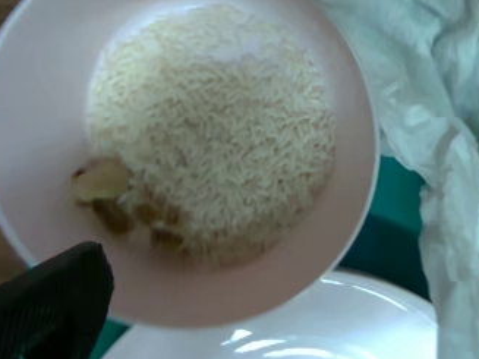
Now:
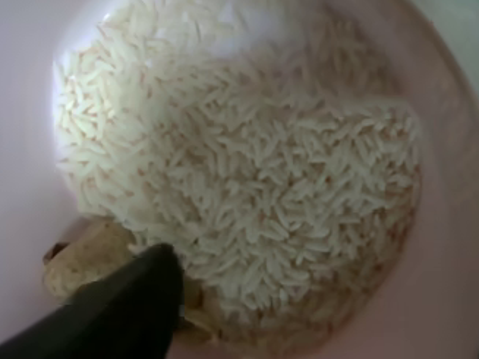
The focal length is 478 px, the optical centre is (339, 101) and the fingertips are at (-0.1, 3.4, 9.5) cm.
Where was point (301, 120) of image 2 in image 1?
[265, 109]
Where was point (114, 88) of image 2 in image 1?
[142, 71]
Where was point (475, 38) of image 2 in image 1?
[374, 69]
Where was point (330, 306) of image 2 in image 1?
[264, 233]
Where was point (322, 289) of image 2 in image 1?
[261, 220]
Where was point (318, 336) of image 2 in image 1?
[254, 252]
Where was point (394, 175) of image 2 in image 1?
[318, 151]
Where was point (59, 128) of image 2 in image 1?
[92, 92]
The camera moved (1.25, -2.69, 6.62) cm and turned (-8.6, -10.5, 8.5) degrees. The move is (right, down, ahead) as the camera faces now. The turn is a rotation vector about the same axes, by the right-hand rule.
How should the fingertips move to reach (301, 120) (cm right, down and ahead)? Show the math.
In image 1: (265, 109)
Lens distortion: small
Without the rotation = (265, 109) rotated by (8.6, 10.5, -8.5) degrees = (349, 42)
Parallax in y = 42 - 120 = -78 px
Pixels from centre = 42 - 101 = -59 px
Depth = (focal length * move down - pixels from centre * move ahead) / parallax = (478 * (-2.69) - (-59) * 6.62) / (-78) = (-1285.82 - (-390.58)) / (-78) = -895.24 / (-78) = 11.5 cm
Right of the camera = (x - centre x) * depth / focal length = (301 - 339) * 11.5 / 478 = -0.9 cm
Down from the camera = (y - centre y) * depth / focal length = (120 - 101) * 11.5 / 478 = 0.5 cm
From the fingertips = (right, down, depth) - fingertips = (-0.9, 0.5, 11.5) - (-0.1, 3.4, 9.5) = (-0.8, -2.9, 2.0) cm
Between the fingers? no
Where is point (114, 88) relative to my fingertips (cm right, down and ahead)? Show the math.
In image 1: (142, 71)
Lens distortion: small
Without the rotation = (142, 71) rotated by (8.6, 10.5, -8.5) degrees = (229, 24)
Parallax in x = 229 - 114 = 115 px
Pixels from centre = 229 - 339 = -110 px
Depth = (focal length * move right - pixels from centre * move ahead) / parallax = (478 * 1.25 - (-110) * 6.62) / 115 = (597.5 - (-728.2)) / 115 = 1325.7 / 115 = 11.5 cm
Right of the camera = (x - centre x) * depth / focal length = (114 - 339) * 11.5 / 478 = -5.4 cm
Down from the camera = (y - centre y) * depth / focal length = (88 - 101) * 11.5 / 478 = -0.3 cm
From the fingertips = (right, down, depth) - fingertips = (-5.4, -0.3, 11.5) - (-0.1, 3.4, 9.5) = (-5.3, -3.7, 2.0) cm
Between the fingers? no
